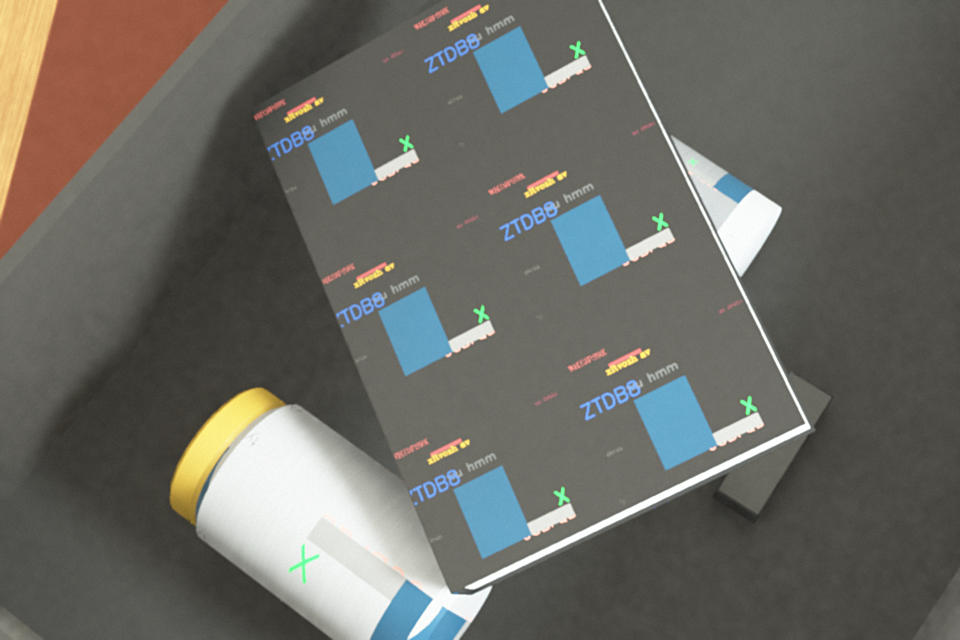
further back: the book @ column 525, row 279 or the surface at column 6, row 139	surface at column 6, row 139
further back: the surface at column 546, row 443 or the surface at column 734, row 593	surface at column 734, row 593
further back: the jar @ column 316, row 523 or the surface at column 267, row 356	surface at column 267, row 356
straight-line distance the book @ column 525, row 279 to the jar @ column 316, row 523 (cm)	13.7
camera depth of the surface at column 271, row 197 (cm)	88.2
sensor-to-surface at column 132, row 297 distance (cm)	81.5
